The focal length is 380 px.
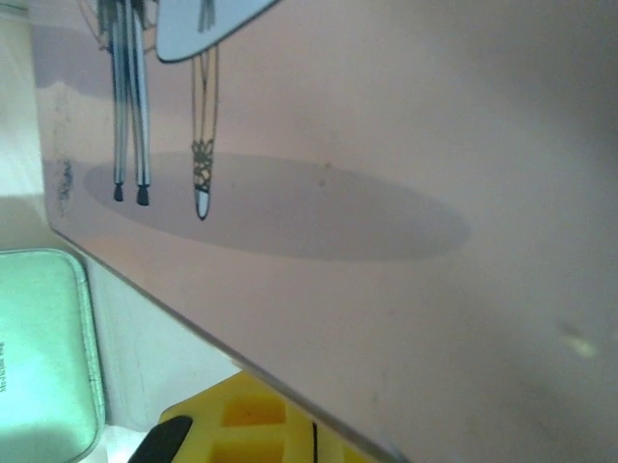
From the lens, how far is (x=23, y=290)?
0.436 m

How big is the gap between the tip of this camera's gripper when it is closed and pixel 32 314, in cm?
47.3

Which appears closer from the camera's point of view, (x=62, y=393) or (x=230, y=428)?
(x=230, y=428)

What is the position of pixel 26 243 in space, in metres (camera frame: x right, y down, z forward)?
(-0.373, 0.016, 0.499)

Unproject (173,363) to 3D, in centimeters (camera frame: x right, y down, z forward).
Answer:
(-10.7, 10.6, 30.3)

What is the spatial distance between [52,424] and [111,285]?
17.9cm

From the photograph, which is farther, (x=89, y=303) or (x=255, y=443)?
(x=89, y=303)

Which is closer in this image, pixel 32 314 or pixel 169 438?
pixel 169 438

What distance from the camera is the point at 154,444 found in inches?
2.16

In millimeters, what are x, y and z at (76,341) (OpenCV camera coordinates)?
(-282, 135, 460)

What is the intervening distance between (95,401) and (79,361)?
5.3 cm

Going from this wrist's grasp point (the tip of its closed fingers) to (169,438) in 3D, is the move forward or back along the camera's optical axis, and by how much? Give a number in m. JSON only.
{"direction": "back", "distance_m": 0.038}

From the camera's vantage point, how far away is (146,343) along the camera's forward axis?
34.6 centimetres

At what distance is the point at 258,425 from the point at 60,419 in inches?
19.76

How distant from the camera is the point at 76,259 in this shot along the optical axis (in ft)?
1.570

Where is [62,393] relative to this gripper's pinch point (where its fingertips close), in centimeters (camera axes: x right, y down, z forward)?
(-28.8, 15.6, 34.5)

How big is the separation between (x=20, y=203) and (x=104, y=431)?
0.334 m

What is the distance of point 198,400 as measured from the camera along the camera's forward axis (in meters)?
0.066

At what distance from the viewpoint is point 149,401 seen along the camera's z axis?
358mm

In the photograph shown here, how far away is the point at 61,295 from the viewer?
460 mm

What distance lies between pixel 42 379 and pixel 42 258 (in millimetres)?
141

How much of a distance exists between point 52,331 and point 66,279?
0.063m

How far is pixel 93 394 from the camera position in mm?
459

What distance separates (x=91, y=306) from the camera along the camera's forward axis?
481mm
